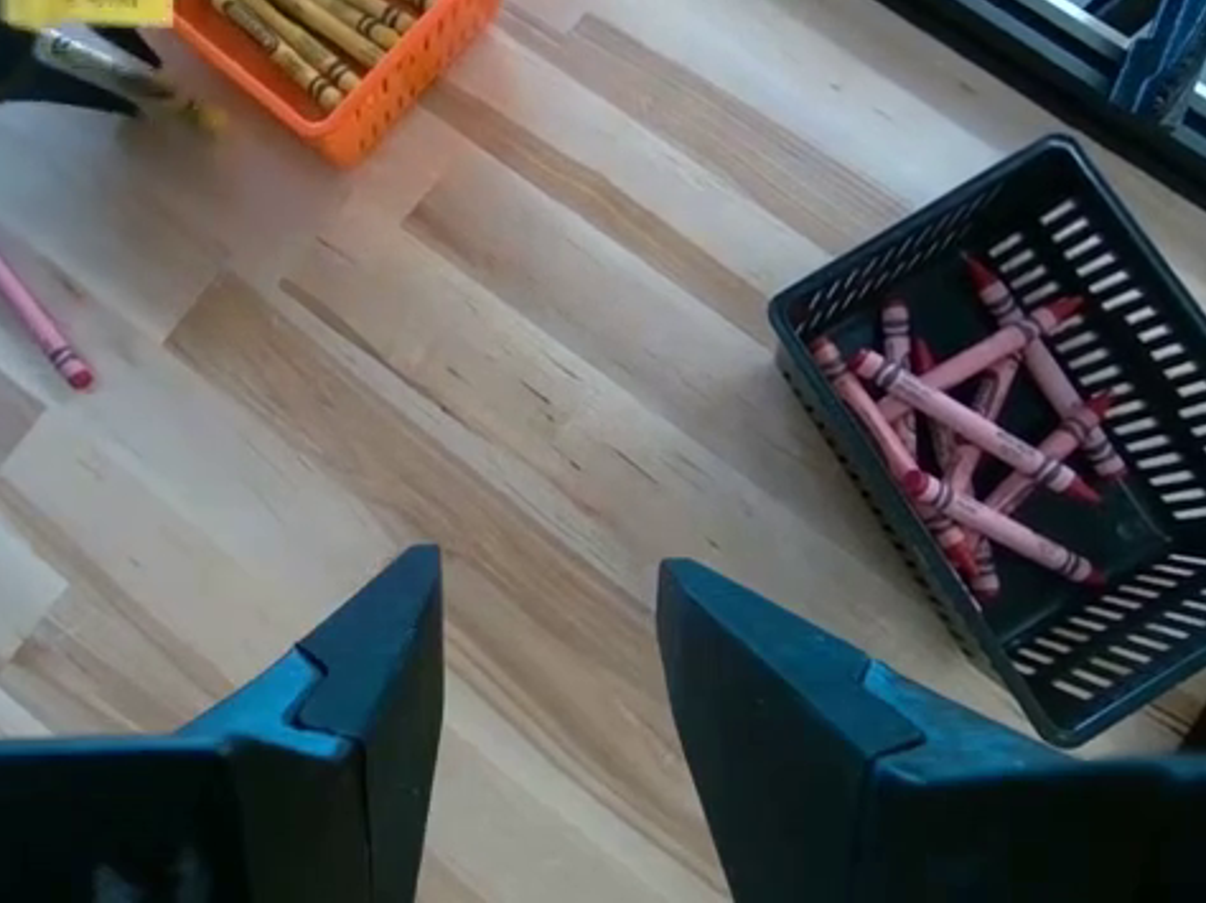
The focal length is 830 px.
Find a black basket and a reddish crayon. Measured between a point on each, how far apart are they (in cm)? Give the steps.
Black basket: at (1085, 647), depth: about 26.4 cm
Reddish crayon: at (871, 367), depth: about 27.6 cm
Difference across the image: about 11.2 cm
Depth difference = 27.6 - 26.4 = 1.2 cm
Distance = sqrt(difference across the image^2 + depth difference^2) = sqrt(11.2^2 + 1.2^2) = 11.3 cm
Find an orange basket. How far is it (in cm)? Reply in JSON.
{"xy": [344, 130], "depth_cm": 26.8}
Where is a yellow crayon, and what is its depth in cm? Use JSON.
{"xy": [316, 85], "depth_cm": 31.0}
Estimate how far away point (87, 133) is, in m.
0.32
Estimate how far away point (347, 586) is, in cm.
29.6
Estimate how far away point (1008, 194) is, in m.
0.27
